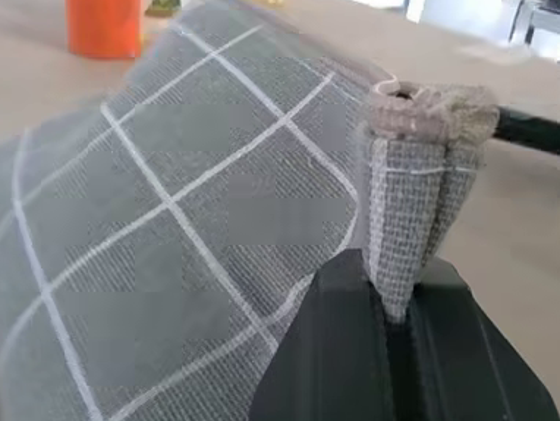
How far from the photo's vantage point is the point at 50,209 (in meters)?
0.183

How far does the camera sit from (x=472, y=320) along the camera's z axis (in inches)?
2.71

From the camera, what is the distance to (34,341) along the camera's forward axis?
146mm

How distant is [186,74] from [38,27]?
326 mm

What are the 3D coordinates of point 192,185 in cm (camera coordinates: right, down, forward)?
(-2.3, -0.7, 15.9)

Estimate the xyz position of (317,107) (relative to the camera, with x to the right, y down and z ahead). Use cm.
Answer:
(1.0, -2.7, 15.5)

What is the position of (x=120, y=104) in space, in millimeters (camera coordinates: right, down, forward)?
(-53, -35, 199)

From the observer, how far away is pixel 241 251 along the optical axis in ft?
0.450

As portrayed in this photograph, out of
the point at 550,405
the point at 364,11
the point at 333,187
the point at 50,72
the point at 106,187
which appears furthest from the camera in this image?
the point at 364,11

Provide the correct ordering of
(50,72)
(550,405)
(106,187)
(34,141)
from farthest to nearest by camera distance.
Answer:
1. (50,72)
2. (34,141)
3. (106,187)
4. (550,405)

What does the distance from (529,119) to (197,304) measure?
0.766 ft

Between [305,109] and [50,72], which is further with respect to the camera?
[50,72]

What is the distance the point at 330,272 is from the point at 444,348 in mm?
19

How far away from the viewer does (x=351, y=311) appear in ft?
0.230

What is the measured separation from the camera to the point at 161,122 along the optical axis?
18.2cm

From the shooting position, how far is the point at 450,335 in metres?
0.067

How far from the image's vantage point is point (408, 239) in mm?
71

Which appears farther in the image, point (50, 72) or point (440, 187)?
point (50, 72)

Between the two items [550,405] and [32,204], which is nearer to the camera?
[550,405]

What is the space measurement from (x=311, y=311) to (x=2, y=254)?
0.463ft

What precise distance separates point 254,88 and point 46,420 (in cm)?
10.0

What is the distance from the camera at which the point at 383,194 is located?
70mm

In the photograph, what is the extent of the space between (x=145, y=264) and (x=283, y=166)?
0.042 m
